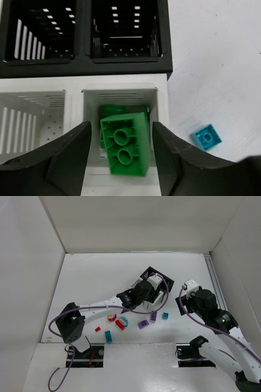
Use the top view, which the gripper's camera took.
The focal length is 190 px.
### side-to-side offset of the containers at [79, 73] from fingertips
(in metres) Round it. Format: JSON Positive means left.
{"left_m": 0.04}

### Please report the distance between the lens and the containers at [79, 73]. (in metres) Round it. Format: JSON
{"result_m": 0.19}

